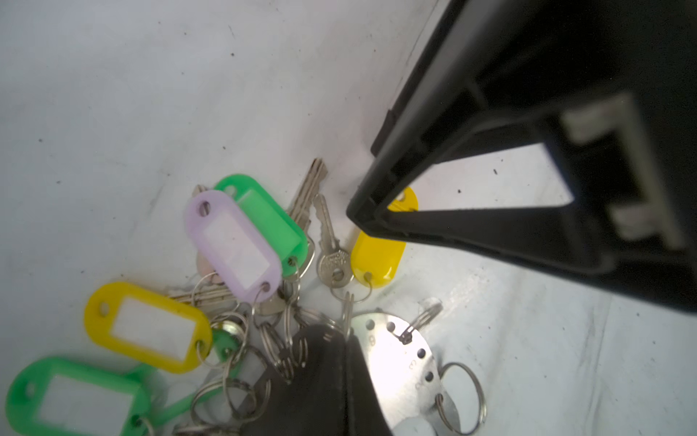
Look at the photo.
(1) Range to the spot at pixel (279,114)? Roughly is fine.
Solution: roughly 12 cm
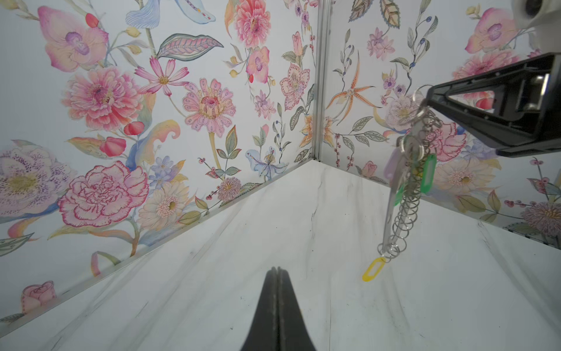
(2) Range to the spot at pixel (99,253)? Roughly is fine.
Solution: roughly 45 cm
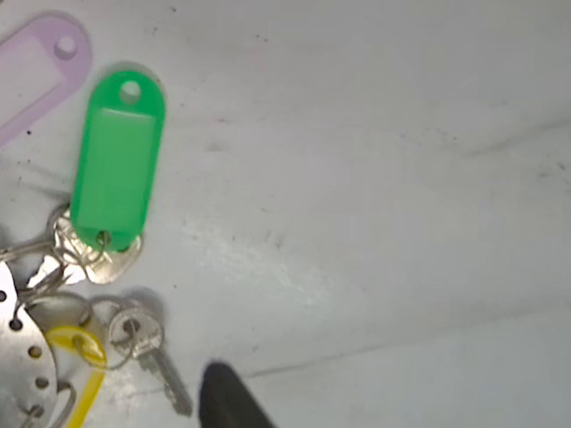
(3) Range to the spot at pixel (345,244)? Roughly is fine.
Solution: roughly 20 cm
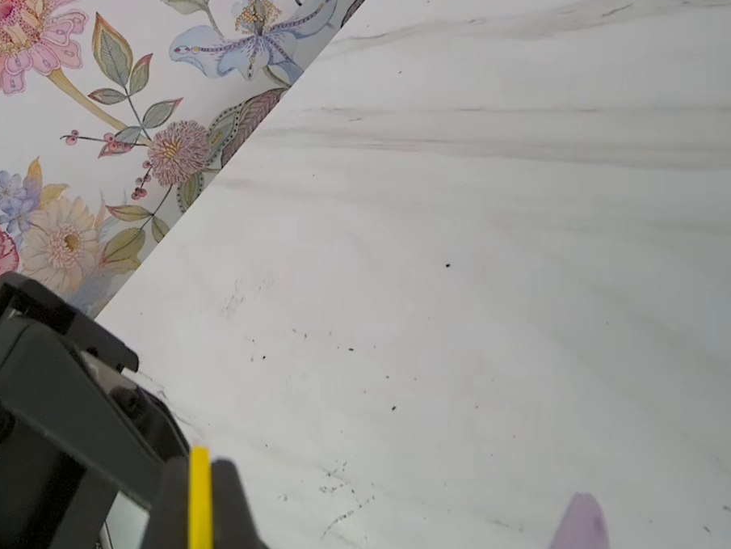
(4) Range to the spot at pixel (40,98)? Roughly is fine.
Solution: roughly 52 cm
